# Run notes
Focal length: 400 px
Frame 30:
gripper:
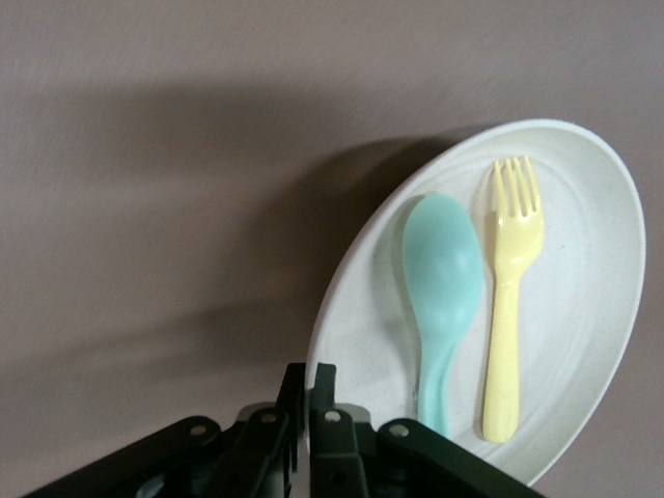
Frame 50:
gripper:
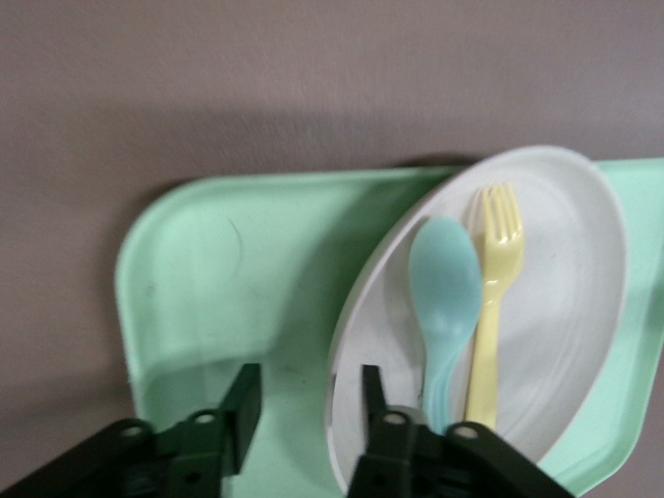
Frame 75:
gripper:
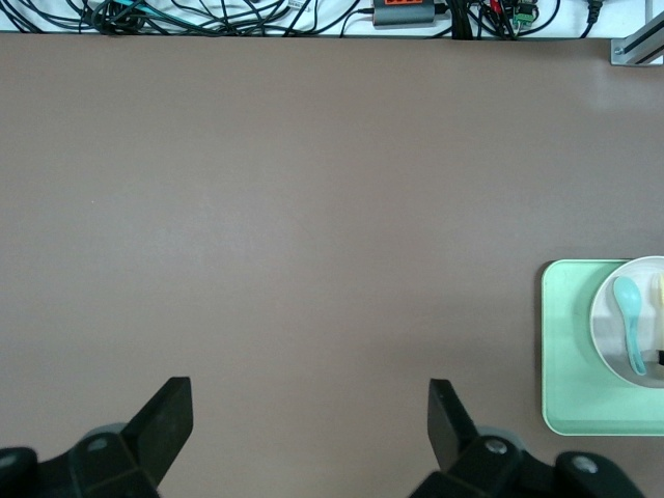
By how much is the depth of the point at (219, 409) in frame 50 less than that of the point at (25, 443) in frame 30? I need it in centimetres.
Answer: 4.0
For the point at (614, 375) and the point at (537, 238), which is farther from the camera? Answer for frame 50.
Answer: point at (614, 375)
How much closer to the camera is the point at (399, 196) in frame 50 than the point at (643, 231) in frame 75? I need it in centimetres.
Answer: 44.7
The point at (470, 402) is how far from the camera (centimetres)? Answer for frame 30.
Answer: 21.9
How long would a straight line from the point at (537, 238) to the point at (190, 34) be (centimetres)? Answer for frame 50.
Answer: 19.0
